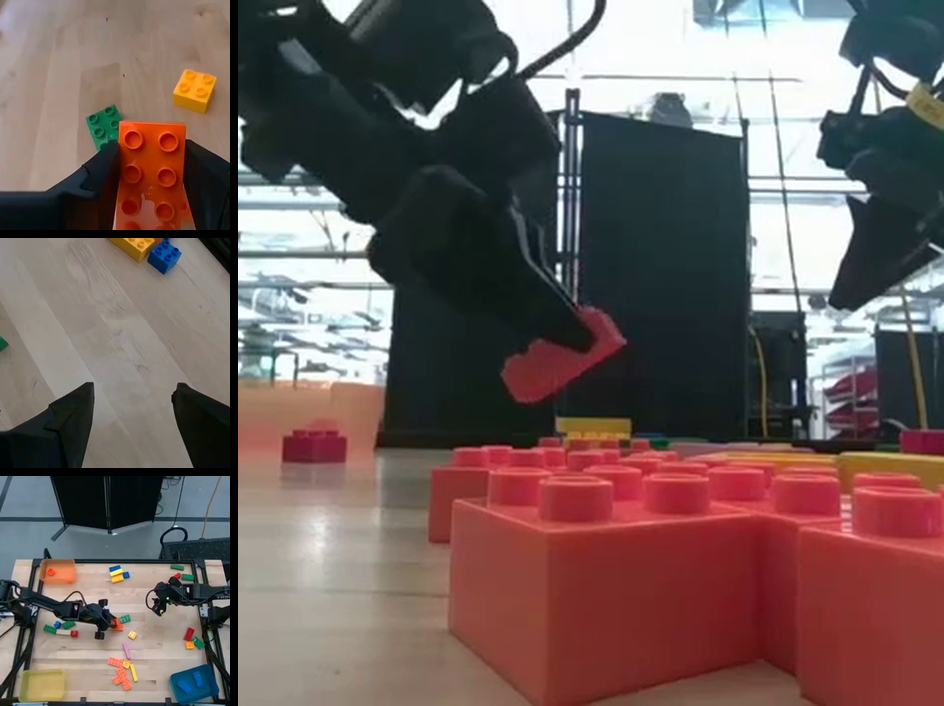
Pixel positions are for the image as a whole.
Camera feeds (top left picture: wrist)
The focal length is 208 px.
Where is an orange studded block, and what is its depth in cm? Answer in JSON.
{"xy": [151, 167], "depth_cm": 9.7}
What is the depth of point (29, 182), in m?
0.195
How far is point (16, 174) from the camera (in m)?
0.201
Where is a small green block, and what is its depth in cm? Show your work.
Location: (103, 123)
Opposite edges: (91, 135), (119, 121)
Size in pixels = sqrt((119 - 91)^2 + (135 - 121)^2) = 31 px
True size: about 2.8 cm
Distance from the camera = focal length * true size / size in pixels = 208 * 2.8 / 31 = 18.8 cm
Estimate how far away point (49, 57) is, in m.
0.283
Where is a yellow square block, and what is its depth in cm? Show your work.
Location: (194, 91)
Opposite edges: (187, 108), (199, 72)
Size in pixels = sqrt((199 - 187)^2 + (108 - 72)^2) = 38 px
True size: about 3.6 cm
Distance from the camera = focal length * true size / size in pixels = 208 * 3.6 / 38 = 19.7 cm
